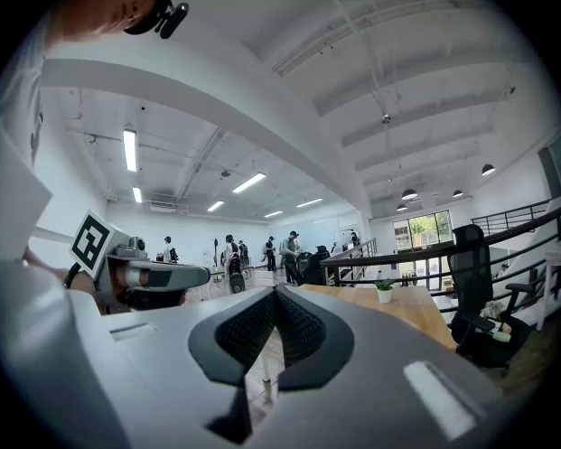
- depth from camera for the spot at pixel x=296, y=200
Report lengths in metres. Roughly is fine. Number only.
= 6.7
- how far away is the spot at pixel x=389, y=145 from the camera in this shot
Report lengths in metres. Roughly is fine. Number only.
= 3.1
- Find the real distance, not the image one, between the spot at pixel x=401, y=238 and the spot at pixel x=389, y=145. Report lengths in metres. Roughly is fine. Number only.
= 4.7
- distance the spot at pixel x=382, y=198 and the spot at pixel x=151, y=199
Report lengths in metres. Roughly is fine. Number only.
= 10.5
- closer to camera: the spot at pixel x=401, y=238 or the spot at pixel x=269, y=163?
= spot at pixel x=269, y=163
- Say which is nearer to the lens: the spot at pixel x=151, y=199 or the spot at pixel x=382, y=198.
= spot at pixel x=151, y=199
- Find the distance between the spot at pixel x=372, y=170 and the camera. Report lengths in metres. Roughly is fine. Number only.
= 4.3
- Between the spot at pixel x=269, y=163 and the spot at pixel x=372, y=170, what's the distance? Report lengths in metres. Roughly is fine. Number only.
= 3.8
